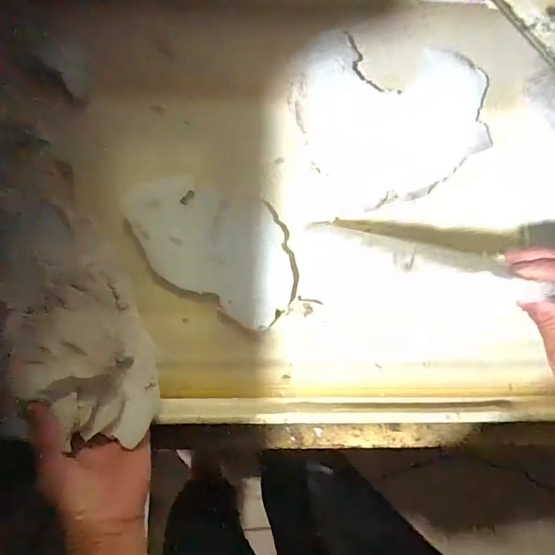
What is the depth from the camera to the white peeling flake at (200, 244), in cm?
41.7
